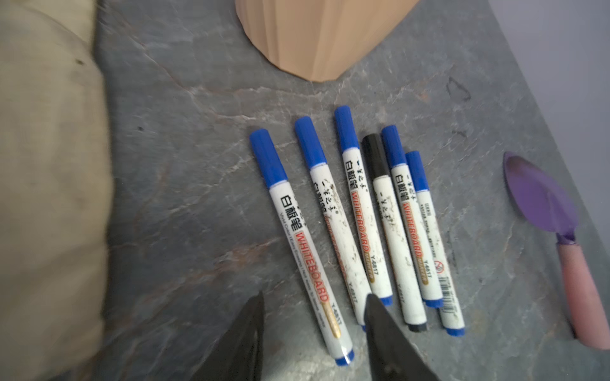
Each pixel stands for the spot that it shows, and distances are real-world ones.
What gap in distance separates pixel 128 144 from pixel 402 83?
24.0cm

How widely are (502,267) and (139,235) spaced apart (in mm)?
303

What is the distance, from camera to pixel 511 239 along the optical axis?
0.768ft

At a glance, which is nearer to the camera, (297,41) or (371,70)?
(297,41)

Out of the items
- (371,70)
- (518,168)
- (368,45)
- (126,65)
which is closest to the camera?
(126,65)

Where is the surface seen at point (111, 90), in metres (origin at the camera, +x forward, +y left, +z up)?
(0.118, 0.109, 0.050)

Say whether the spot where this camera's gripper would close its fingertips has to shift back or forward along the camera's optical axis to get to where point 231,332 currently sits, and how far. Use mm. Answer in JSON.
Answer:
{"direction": "back", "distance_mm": 18}

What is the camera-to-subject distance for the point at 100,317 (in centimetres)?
9.3

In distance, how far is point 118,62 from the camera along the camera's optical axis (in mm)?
123

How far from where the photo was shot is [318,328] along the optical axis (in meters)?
0.129

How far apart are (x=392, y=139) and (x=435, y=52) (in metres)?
0.175

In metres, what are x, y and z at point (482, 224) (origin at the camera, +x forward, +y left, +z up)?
(0.220, -0.177, -0.036)

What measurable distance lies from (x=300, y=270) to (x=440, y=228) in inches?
5.56

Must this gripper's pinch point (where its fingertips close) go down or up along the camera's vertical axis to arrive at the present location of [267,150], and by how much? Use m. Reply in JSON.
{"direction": "up", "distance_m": 0.072}

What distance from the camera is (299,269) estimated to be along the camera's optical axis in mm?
130

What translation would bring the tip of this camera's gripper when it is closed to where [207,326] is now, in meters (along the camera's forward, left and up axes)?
(0.014, 0.050, -0.015)

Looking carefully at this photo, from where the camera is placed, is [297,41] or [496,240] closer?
[297,41]

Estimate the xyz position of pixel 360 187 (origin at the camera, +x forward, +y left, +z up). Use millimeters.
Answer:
(154, -37, 0)

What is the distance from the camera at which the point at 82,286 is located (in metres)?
0.087

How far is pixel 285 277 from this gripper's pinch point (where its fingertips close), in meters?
0.038

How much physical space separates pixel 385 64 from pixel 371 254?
185mm

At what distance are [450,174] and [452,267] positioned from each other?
0.087m

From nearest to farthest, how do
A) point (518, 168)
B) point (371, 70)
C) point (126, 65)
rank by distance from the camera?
point (126, 65) → point (371, 70) → point (518, 168)

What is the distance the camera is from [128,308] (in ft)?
0.323

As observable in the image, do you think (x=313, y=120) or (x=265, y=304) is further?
(x=313, y=120)

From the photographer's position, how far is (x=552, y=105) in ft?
1.242

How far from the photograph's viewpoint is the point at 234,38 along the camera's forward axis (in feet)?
0.520
